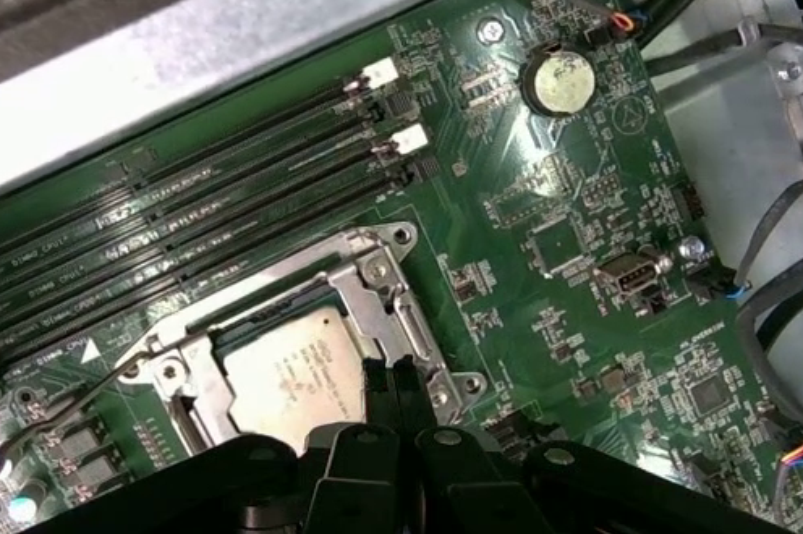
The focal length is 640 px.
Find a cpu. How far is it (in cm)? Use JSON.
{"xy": [293, 368], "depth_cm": 19.9}
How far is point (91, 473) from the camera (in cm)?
19.6
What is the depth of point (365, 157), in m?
0.200
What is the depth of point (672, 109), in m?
0.232
